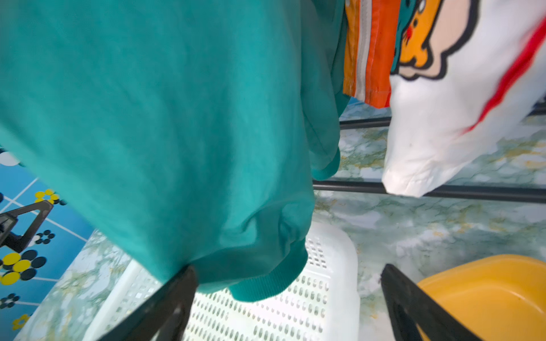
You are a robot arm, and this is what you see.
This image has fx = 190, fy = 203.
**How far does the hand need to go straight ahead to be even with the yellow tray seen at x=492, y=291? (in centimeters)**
7.9 cm

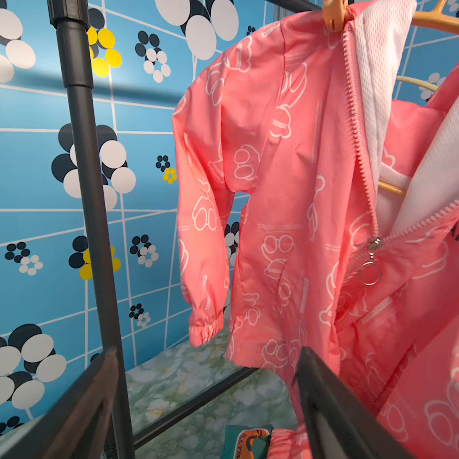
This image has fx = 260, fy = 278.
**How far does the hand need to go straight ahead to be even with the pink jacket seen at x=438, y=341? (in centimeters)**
7.3 cm

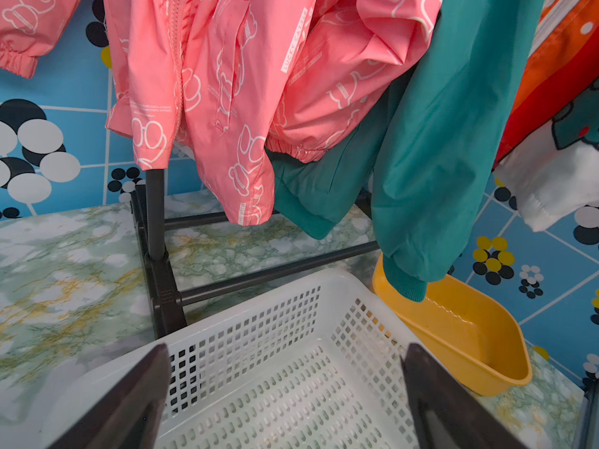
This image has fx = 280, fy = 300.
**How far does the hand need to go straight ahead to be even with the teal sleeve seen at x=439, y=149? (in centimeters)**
19.2 cm

